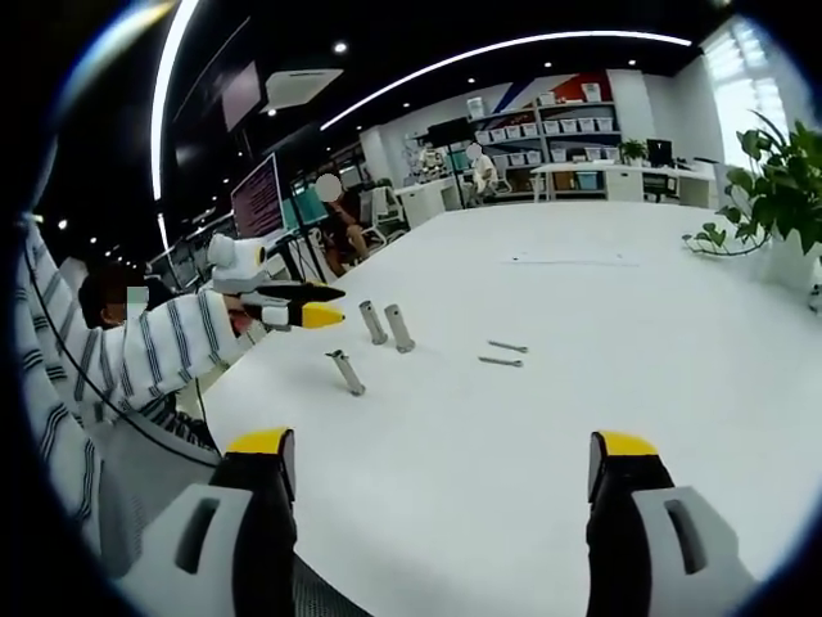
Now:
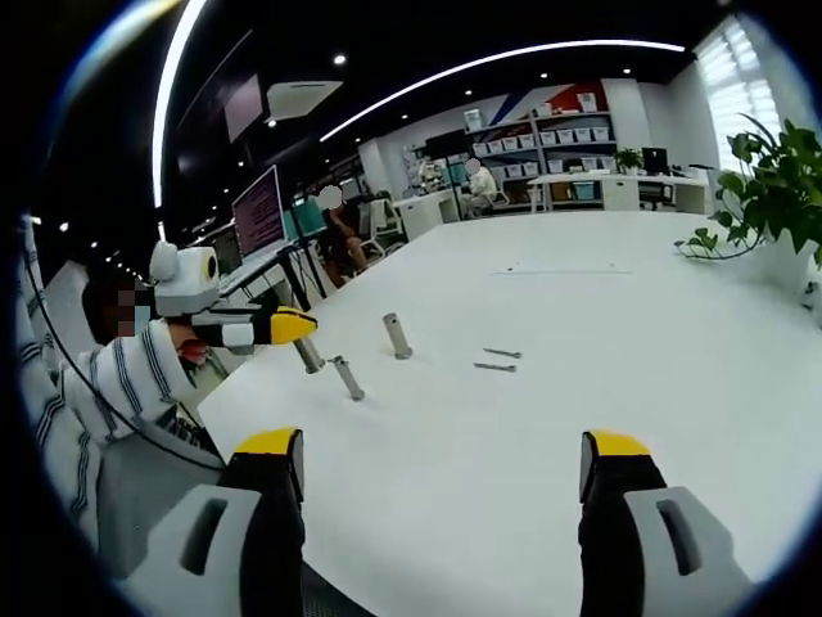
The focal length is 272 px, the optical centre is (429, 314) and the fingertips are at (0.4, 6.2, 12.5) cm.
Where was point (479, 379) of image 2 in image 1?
[484, 375]
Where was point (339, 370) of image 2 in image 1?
[339, 365]
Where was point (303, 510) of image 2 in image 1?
[294, 510]
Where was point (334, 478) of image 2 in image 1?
[333, 474]
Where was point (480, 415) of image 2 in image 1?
[486, 412]
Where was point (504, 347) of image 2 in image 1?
[509, 341]
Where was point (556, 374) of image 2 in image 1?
[563, 370]
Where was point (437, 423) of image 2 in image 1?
[440, 420]
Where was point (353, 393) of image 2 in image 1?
[354, 388]
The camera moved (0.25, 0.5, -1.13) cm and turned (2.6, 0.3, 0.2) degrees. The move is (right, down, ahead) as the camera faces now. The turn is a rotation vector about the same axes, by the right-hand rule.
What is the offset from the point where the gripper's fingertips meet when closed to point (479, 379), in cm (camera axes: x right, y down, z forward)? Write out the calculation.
Match in image 1: (484, 375)
Lens distortion: small
Without the rotation = (484, 375) rotated by (-2.6, -0.3, -0.2) degrees = (483, 388)
Disparity in y = 388 - 379 = 9 px, too small to triangulate
Depth ≈ 30.1 cm
Right of the camera ≈ 5.8 cm
Down from the camera ≈ 7.5 cm
Offset = (right, down, depth) - fingertips = (5.8, 7.5, 30.1) - (0.4, 6.2, 12.5) = (5.4, 1.3, 17.6) cm
Is that point where the fingertips would close? no
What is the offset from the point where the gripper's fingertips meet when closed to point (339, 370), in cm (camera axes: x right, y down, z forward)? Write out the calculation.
Match in image 1: (339, 365)
Lens distortion: small
Without the rotation = (339, 365) rotated by (-2.6, -0.3, -0.2) degrees = (337, 378)
Disparity in y = 378 - 370 = 8 px, too small to triangulate
Depth ≈ 30.3 cm
Right of the camera ≈ -10.5 cm
Down from the camera ≈ 6.7 cm
Offset = (right, down, depth) - fingertips = (-10.5, 6.7, 30.3) - (0.4, 6.2, 12.5) = (-10.9, 0.5, 17.8) cm
Is that point where the fingertips would close? no
